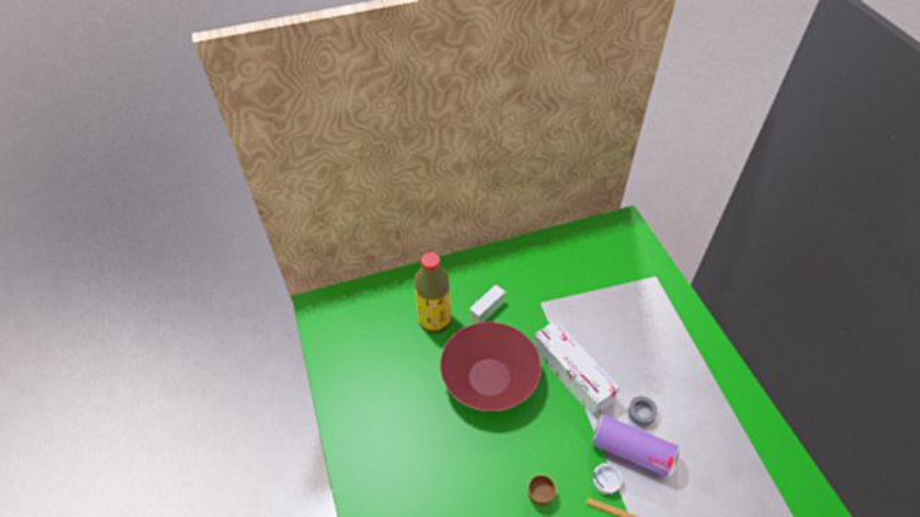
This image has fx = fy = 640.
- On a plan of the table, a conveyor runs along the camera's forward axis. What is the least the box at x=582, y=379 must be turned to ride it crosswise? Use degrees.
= 55
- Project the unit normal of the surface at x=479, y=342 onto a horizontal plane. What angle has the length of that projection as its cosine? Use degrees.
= 48
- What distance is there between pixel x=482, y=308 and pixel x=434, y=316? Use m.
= 0.097
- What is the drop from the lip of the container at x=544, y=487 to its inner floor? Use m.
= 0.020
